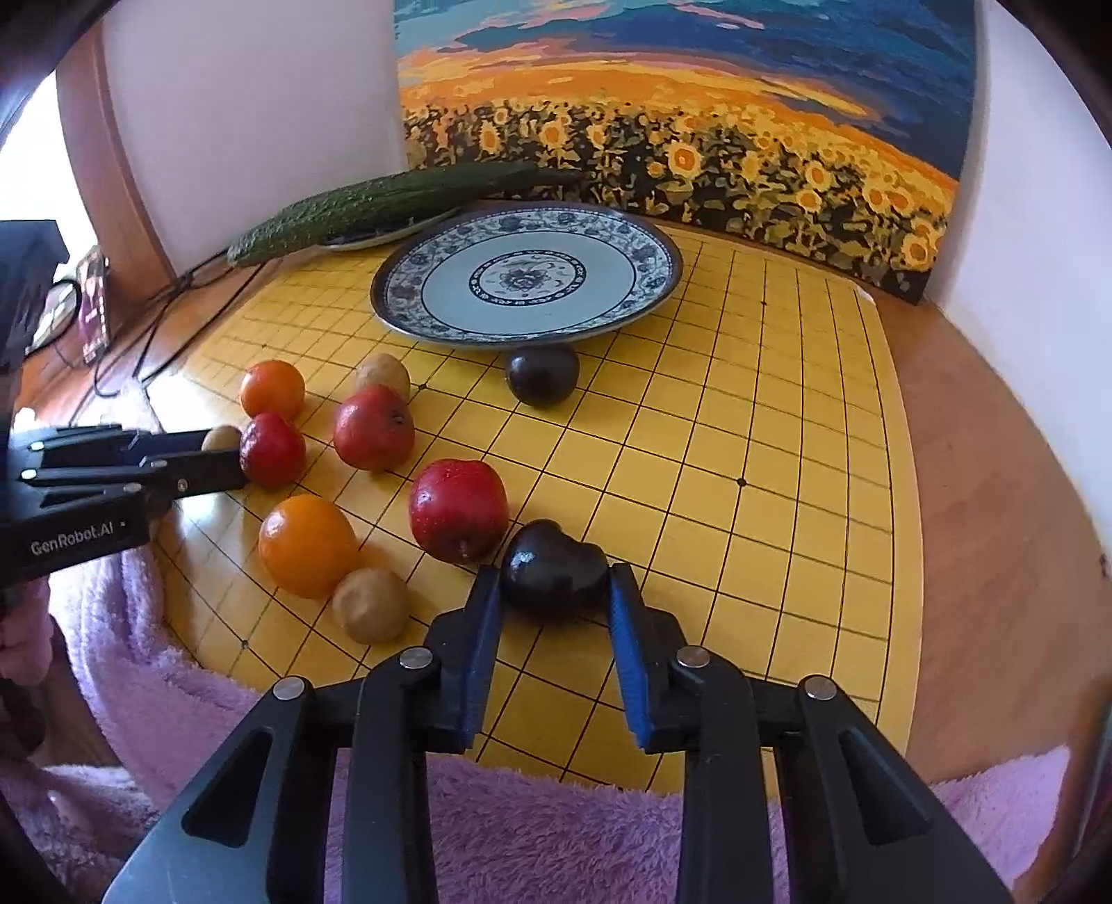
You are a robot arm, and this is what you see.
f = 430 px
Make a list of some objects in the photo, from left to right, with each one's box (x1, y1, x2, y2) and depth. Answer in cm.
- yellow grid board: [150, 229, 922, 791]; 16.0 cm
- green cucumber: [227, 161, 582, 266]; 25.4 cm
- orange fruit: [238, 360, 305, 422]; 16.1 cm
- red apple: [240, 412, 306, 490]; 14.0 cm
- orange fruit: [259, 494, 360, 601]; 11.1 cm
- blue and white plate: [320, 207, 459, 252]; 26.6 cm
- brown kiwi: [331, 567, 409, 645]; 10.8 cm
- red apple: [333, 385, 415, 471]; 14.0 cm
- brown kiwi: [354, 353, 411, 403]; 16.0 cm
- blue and white plate: [370, 203, 682, 348]; 23.1 cm
- red apple: [409, 459, 509, 563]; 11.6 cm

